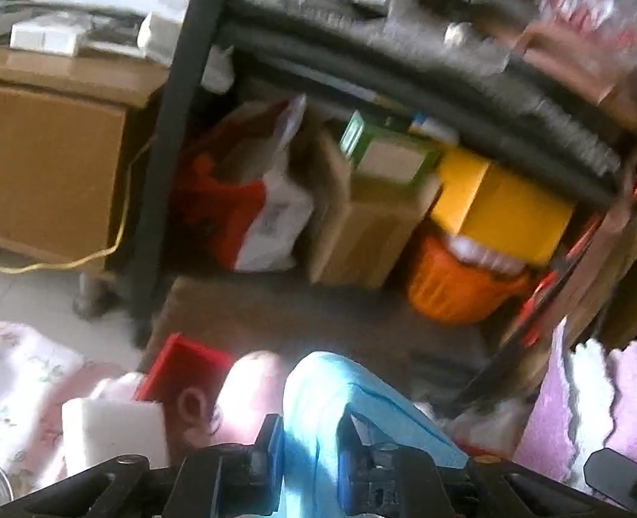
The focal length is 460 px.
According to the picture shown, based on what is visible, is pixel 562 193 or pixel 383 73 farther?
pixel 562 193

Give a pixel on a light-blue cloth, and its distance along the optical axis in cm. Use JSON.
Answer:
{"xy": [315, 428], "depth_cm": 12.2}

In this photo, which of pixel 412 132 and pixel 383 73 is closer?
pixel 383 73

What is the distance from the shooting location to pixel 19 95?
424 mm

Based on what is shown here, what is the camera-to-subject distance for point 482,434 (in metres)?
0.597

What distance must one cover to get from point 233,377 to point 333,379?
0.150m

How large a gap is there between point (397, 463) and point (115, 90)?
482 millimetres

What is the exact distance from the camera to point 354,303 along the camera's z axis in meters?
0.693

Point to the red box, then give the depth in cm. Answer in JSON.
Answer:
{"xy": [184, 364], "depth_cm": 29.8}

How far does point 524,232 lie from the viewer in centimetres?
60.1

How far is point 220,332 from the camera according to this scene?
417mm

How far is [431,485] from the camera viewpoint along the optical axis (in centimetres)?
7.7

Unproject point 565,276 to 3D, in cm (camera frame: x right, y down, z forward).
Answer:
(32.4, 1.5, 54.4)

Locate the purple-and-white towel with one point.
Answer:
(615, 392)

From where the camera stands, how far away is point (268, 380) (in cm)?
26.1

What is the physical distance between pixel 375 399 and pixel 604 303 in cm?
58.7

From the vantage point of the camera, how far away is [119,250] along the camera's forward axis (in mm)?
559

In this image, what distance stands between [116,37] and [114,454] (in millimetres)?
526

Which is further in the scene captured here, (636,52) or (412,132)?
(412,132)

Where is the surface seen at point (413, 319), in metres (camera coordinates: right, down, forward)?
(0.151, 0.094, 0.715)
